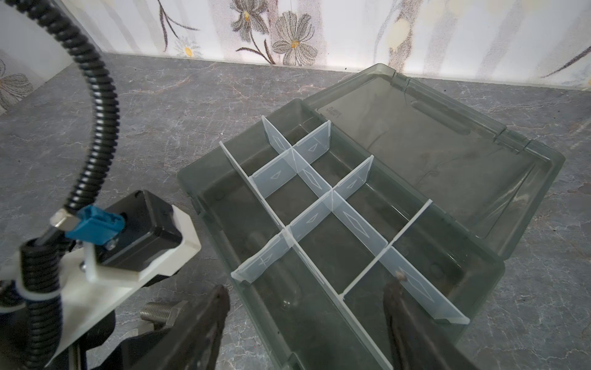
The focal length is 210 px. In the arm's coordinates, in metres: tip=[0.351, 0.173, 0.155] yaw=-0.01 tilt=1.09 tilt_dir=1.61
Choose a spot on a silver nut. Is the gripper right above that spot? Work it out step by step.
Silver nut: pixel (62, 220)
Spot straight below the gripper: (315, 322)
Offset right in the image ≈ -0.093 m
Offset up in the image ≈ 0.021 m
Image right, in the arm's axes = (cos(yaw), sin(yaw)) = (cos(-0.01), sin(-0.01)) = (1.000, -0.010)
Image up, in the arm's axes = (-sin(yaw), cos(yaw)) = (0.010, 1.000)
Move = offset right × image right + offset up × image up = -0.093 × (1.000, -0.010) + 0.021 × (0.010, 1.000) = (-0.093, 0.022) m
Target = tip + move = (0.351, 0.173) + (-0.093, 0.022) = (0.258, 0.195) m
Distance to move = √((-0.093)² + 0.022²) = 0.096 m
Lined up (within 0.02 m)? 0.096 ≥ 0.02, so no
